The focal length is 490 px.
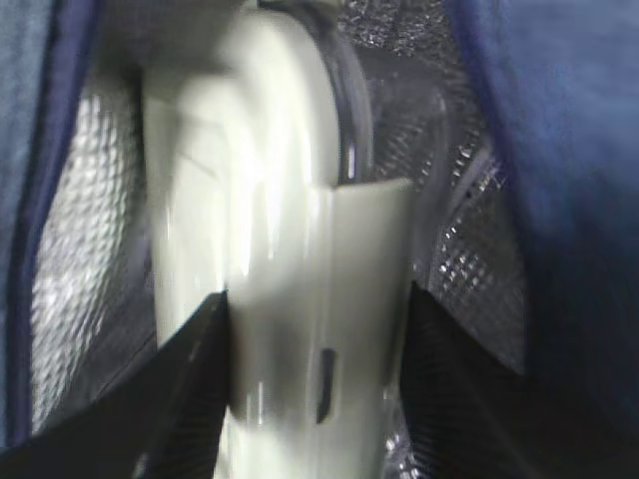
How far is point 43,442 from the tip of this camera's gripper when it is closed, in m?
0.068

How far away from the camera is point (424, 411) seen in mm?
97

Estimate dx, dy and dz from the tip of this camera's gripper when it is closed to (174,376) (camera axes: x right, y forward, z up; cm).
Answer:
(-2.3, -4.0, 0.0)

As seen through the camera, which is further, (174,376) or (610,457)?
(174,376)

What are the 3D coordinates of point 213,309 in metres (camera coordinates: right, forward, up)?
(-0.023, 0.104, -0.019)

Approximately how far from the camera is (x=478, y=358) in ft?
0.284

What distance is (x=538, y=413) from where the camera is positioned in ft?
0.231

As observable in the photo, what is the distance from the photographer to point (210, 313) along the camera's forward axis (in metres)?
0.102

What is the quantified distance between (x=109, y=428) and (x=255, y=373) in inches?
1.37

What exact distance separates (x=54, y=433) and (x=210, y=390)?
30 millimetres

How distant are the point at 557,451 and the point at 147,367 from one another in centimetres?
6.3

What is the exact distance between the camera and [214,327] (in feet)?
0.319

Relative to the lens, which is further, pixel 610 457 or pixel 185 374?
pixel 185 374

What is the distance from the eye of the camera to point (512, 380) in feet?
0.263

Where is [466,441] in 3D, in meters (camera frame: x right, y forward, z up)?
(0.021, 0.073, -0.033)

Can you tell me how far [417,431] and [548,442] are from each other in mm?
44

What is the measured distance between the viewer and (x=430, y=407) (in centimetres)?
9.3

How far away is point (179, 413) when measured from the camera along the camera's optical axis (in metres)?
0.072

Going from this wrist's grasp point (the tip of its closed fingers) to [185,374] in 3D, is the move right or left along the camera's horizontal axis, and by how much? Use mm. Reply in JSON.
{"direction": "left", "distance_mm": 21}

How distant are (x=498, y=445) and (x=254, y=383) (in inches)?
2.00

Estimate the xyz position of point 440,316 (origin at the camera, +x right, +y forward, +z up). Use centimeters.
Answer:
(2.5, 10.2, -2.0)

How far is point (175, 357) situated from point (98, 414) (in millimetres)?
18

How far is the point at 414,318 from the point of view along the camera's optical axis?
10.3 centimetres
